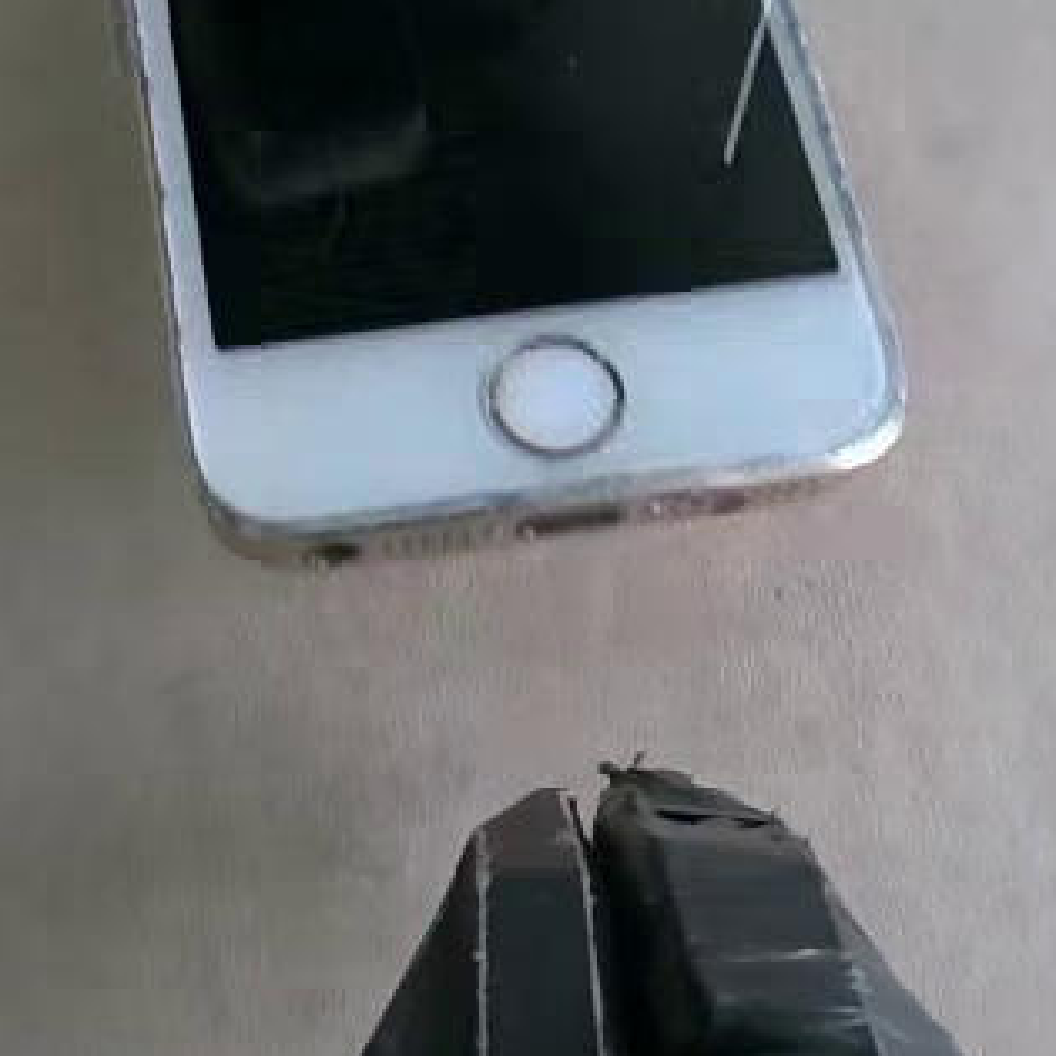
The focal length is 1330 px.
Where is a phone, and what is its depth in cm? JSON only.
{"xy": [517, 259], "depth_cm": 11.4}
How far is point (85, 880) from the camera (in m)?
0.115
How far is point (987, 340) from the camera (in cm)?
13.1
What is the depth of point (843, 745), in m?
0.123
